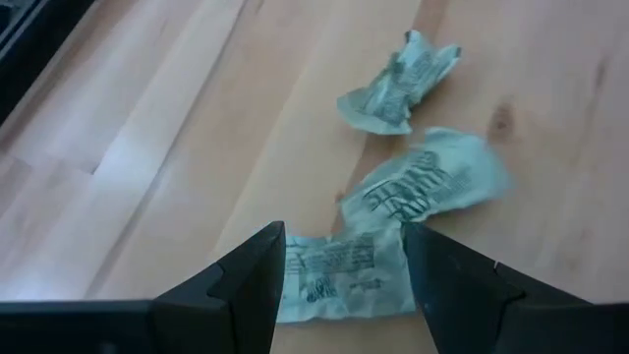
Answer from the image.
the spot at (337, 73) minus the sachets at (343, 275) depth: 4.3 centimeters
the tabletop at (177, 147) depth estimate: 15.8 centimeters
the spot at (347, 42) or the spot at (349, 148) in front: the spot at (349, 148)
the spot at (117, 44) z distance from camera: 20.1 centimeters
nearer item, the spot at (233, 251) vs the spot at (293, 133): the spot at (233, 251)
